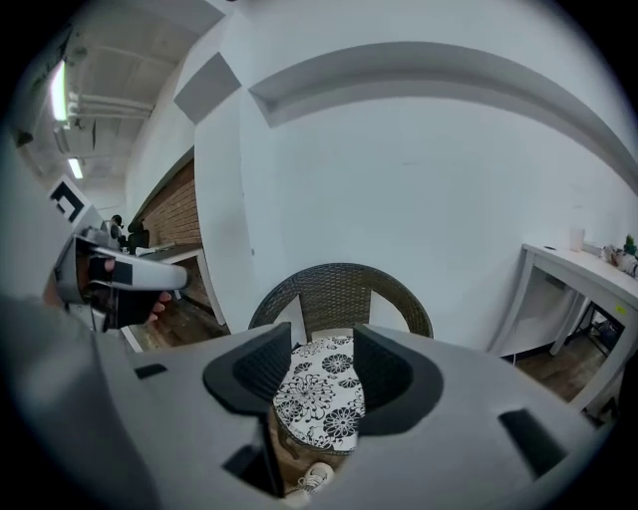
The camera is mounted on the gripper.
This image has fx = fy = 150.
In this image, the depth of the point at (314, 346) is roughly 0.516 m.
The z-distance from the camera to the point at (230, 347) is 0.066 m.
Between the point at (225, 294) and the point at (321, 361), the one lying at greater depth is the point at (225, 294).
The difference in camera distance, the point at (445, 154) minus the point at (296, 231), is -0.288 m.
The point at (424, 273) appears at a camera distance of 0.523 m.
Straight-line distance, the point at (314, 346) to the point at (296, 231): 0.486 m.
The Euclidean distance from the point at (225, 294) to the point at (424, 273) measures 0.961 m.
